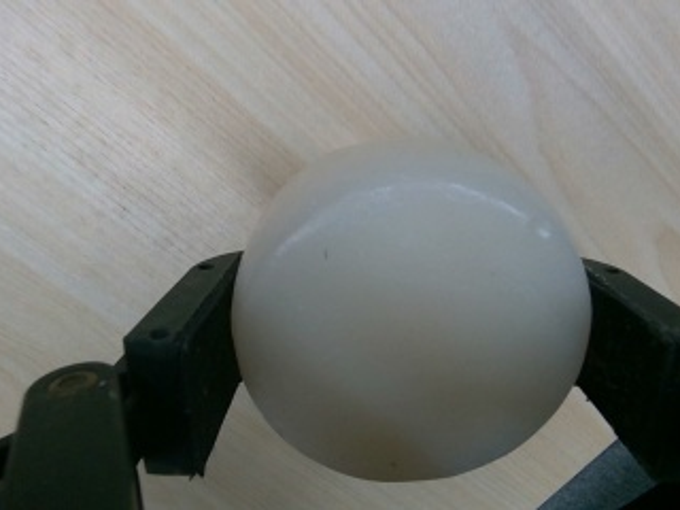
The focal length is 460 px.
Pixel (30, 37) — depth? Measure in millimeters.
129 mm.
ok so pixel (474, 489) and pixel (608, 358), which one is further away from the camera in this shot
Pixel (474, 489).
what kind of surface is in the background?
light wood-grain surface
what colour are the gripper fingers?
black
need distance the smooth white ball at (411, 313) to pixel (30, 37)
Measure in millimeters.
130 mm.
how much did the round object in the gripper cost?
can't tell from the photo
